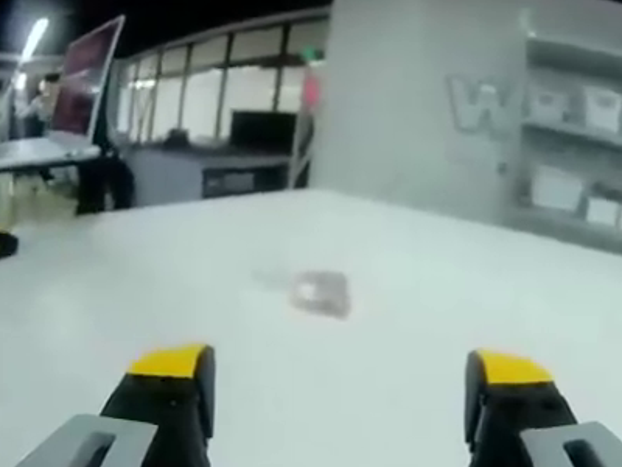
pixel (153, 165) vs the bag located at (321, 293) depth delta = 197cm
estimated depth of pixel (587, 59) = 141cm
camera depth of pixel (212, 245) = 52cm
